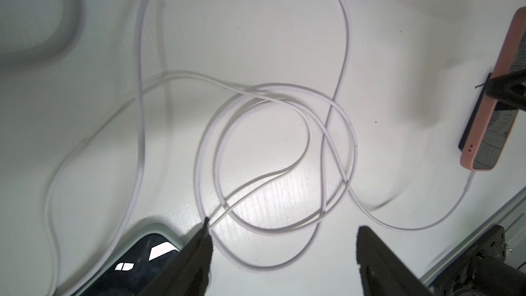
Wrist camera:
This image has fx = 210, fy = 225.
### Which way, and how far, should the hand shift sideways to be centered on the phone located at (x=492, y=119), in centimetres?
right by 22.4 cm

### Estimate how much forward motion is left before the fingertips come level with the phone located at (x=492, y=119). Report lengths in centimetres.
roughly 13.8 cm

